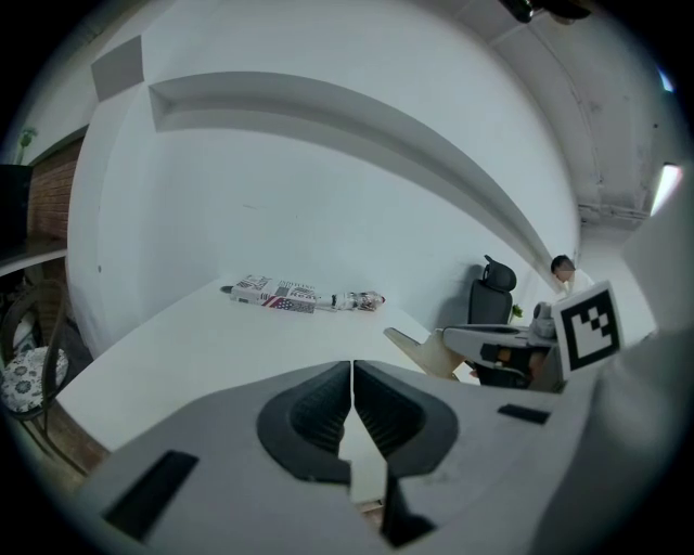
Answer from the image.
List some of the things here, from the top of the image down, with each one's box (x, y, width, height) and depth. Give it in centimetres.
black office chair: [468, 256, 49, 68]; 73.0 cm
clear plastic bottle: [317, 292, 68, 19]; 60.0 cm

